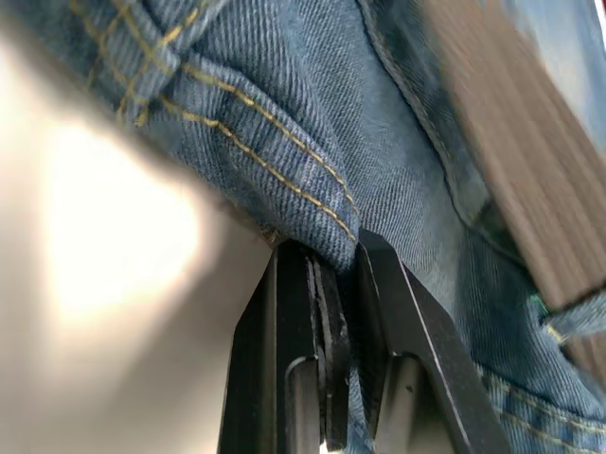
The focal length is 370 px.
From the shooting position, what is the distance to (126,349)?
75 mm

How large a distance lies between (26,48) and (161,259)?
4.5cm

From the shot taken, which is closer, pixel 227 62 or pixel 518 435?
pixel 227 62

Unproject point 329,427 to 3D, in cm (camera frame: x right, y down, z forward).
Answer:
(0.5, 3.7, 6.6)

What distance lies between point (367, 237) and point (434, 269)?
5.5 cm

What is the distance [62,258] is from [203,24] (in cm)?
4.9

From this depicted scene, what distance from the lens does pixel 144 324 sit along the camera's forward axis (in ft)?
0.25

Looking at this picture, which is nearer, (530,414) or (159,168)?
(159,168)

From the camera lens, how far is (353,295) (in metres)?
0.07

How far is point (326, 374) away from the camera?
6.2cm

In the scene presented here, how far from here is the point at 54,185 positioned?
0.220 feet

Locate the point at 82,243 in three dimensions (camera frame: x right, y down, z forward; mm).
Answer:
(-41, 4, 70)

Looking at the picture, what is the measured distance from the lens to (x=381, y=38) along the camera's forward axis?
108 millimetres

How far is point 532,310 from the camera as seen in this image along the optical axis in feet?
0.35

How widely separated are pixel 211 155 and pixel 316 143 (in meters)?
0.02

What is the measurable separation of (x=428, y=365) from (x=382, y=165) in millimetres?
66

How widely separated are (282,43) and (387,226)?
62 mm

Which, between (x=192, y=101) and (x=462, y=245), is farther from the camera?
(x=462, y=245)

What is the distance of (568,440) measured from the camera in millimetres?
99

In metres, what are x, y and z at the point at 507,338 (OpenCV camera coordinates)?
(0.063, 0.035, 0.111)

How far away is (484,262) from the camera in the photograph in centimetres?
12.4
